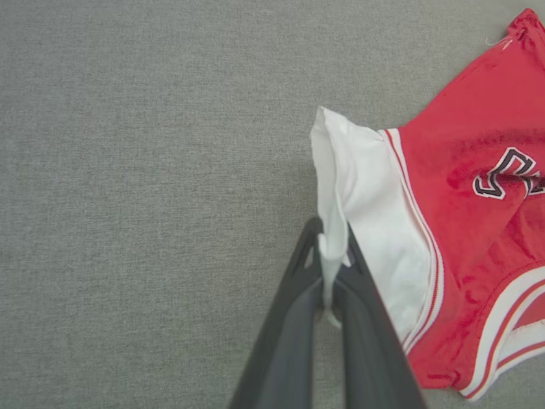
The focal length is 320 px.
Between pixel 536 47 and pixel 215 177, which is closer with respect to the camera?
pixel 215 177

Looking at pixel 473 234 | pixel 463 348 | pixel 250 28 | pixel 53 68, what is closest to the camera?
pixel 463 348

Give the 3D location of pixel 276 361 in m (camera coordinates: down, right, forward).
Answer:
(0.030, 0.001, 0.060)

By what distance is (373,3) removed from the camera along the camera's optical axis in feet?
1.047

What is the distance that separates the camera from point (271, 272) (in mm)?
207

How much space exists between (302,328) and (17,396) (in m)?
0.197

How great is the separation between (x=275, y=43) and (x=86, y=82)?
0.151 metres

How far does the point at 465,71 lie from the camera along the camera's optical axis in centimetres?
27.6

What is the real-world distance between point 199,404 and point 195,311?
5.1cm

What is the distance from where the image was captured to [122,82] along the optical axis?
251 mm

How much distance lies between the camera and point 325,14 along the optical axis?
11.87 inches

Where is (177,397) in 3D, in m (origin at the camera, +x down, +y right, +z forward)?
(0.109, -0.053, 0.184)

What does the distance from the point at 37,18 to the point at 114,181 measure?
174 mm

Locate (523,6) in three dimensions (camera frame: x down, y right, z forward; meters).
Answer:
(-0.263, 0.330, 0.368)

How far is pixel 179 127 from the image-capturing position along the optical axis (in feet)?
0.780

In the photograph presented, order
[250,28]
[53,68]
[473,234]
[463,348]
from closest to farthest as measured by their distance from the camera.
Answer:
[463,348] < [473,234] < [53,68] < [250,28]

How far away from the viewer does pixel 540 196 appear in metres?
0.226

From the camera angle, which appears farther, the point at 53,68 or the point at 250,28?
the point at 250,28

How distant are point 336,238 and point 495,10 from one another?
0.439 meters

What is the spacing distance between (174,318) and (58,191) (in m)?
0.110

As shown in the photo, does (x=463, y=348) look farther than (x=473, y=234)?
No

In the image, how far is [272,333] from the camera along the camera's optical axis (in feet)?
0.218

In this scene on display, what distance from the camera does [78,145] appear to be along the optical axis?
0.229 meters
